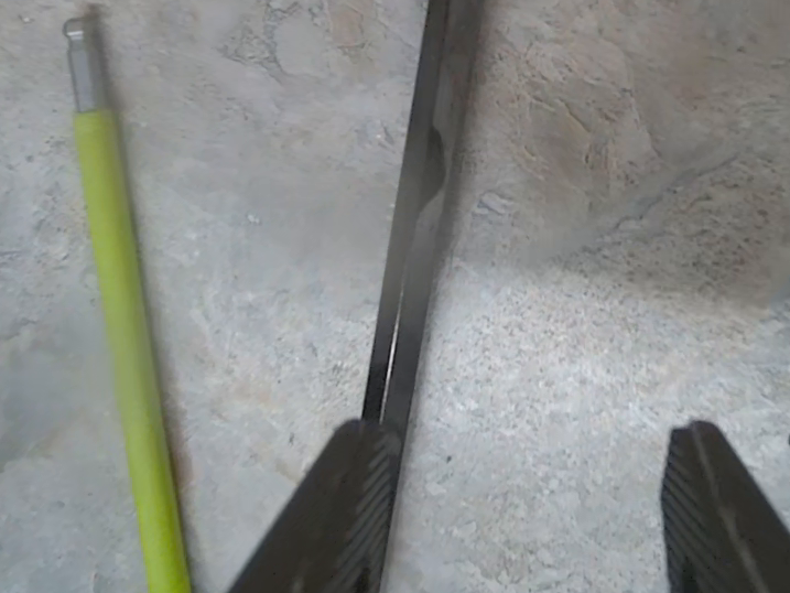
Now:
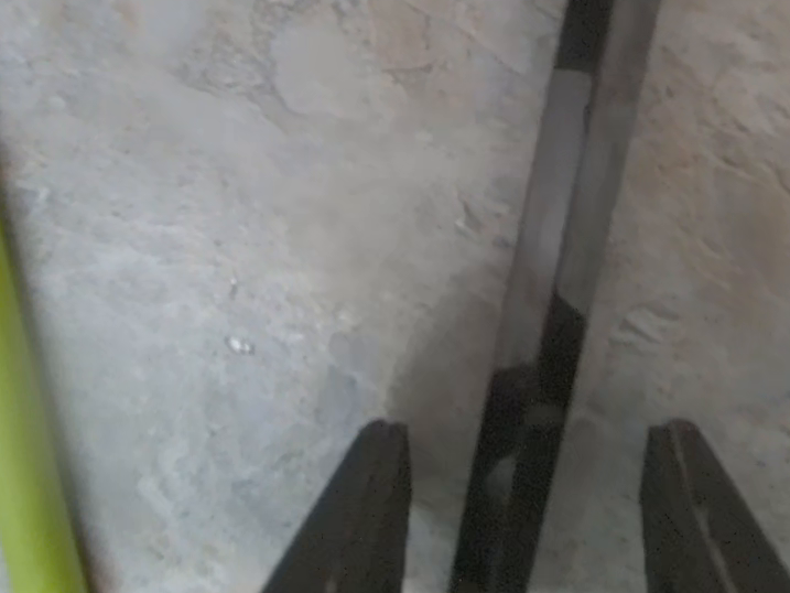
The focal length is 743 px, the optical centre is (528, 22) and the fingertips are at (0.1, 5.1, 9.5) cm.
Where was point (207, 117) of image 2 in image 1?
[237, 77]
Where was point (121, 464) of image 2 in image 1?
[181, 299]
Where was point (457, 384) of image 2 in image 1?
[378, 242]
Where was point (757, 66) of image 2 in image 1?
[551, 40]
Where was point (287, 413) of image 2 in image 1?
[280, 263]
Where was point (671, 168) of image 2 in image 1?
[504, 103]
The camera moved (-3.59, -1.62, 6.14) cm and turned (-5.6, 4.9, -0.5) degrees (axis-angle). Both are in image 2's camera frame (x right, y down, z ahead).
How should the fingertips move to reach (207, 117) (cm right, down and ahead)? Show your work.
In image 1: (237, 77)
Lens distortion: small
With the camera's turn undone = (237, 77) rotated by (5.6, -4.9, 0.5) degrees = (162, 2)
Parallax in y = 2 - 117 = -115 px
Pixels from centre = 2 - 22 = -20 px
Depth = (focal length × move down - pixels from centre × move ahead) / parallax = (743 × (-1.62) - (-20) × 6.14) / (-115) = (-1203.66 - (-122.8)) / (-115) = -1080.86 / (-115) = 9.4 cm
Right of the camera = (x - centre x) × depth / focal length = (207 - 528) × 9.4 / 743 = -4.1 cm
Down from the camera = (y - centre y) × depth / focal length = (117 - 22) × 9.4 / 743 = 1.2 cm
Offset = (right, down, depth) - fingertips = (-4.1, 1.2, 9.4) - (0.1, 5.1, 9.5) = (-4.2, -3.9, -0.1) cm
Between the fingers? no
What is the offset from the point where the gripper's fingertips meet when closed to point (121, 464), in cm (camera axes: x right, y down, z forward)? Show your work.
In image 1: (181, 299)
Lens distortion: small
With the camera's turn undone = (181, 299) rotated by (5.6, -4.9, 0.5) degrees = (111, 226)
Parallax in y = 226 - 464 = -238 px
Pixels from centre = 226 - 22 = 204 px
Depth = (focal length × move down - pixels from centre × move ahead) / parallax = (743 × (-1.62) - 204 × 6.14) / (-238) = (-1203.66 - 1252.56) / (-238) = -2456.22 / (-238) = 10.3 cm
Right of the camera ≈ -5.6 cm
Down from the camera ≈ 5.7 cm
Offset = (right, down, depth) - fingertips = (-5.6, 5.7, 10.3) - (0.1, 5.1, 9.5) = (-5.7, 0.6, 0.8) cm
Between the fingers? no
